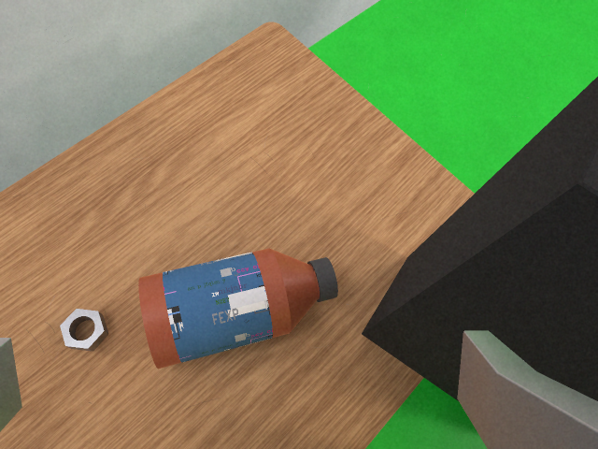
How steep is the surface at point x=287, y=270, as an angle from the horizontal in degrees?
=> 36
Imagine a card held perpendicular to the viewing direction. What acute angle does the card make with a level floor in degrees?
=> 24
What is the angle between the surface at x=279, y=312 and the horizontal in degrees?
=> 41
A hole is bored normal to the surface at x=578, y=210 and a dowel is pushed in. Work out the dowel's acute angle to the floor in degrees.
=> 0
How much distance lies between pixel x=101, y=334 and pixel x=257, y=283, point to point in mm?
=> 117
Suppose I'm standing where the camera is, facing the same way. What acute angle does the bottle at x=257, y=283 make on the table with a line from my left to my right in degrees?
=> 16
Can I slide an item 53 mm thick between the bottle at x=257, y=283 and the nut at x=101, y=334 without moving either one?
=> Nope
